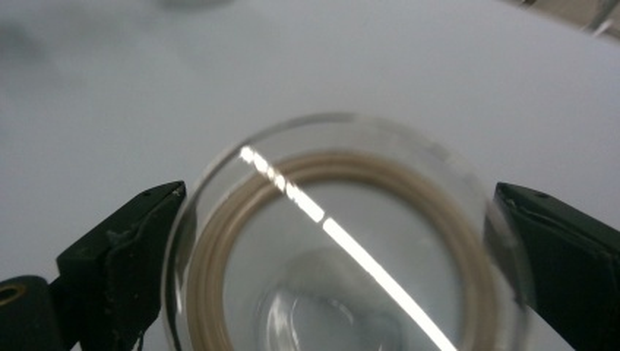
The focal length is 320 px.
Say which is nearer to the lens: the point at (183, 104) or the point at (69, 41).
The point at (183, 104).
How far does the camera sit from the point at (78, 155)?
218 mm.
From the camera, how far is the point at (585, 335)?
62 mm.
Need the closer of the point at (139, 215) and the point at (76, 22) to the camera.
The point at (139, 215).
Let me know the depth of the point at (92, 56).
277 mm.
